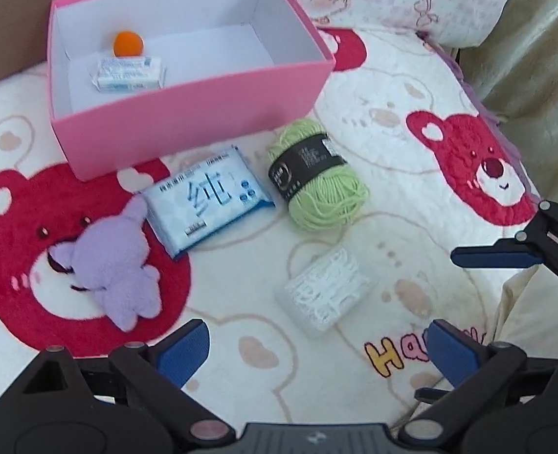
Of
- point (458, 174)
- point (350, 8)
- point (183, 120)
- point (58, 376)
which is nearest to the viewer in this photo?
point (58, 376)

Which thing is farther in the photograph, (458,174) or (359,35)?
(359,35)

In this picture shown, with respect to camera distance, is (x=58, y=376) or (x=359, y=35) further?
(x=359, y=35)

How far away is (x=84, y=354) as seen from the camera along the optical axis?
0.939 ft

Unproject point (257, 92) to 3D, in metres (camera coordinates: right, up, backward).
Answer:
(-0.023, 0.135, -0.351)

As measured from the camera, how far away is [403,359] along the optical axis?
34.9 cm

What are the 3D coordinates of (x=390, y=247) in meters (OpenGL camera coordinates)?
(0.126, -0.022, -0.402)

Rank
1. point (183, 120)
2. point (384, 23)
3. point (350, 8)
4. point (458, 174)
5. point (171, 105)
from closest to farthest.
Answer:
point (171, 105) < point (183, 120) < point (458, 174) < point (350, 8) < point (384, 23)

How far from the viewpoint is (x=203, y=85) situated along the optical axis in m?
0.307

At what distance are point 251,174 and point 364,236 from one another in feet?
0.466

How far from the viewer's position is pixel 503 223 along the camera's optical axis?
46.0 cm

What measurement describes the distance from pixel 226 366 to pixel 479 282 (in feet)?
1.051

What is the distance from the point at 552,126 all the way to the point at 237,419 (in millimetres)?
854

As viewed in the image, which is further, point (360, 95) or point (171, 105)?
point (360, 95)

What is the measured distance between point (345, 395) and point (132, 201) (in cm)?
27.8

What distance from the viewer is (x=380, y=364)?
341 millimetres

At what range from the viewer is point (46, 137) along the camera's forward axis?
359 mm

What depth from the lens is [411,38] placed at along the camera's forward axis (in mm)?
593

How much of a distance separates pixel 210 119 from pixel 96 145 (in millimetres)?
120

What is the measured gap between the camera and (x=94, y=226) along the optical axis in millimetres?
311

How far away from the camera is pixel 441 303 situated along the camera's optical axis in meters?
0.385

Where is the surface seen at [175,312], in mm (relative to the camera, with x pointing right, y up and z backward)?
(-98, -79, -328)

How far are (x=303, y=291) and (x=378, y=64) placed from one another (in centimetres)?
39.7
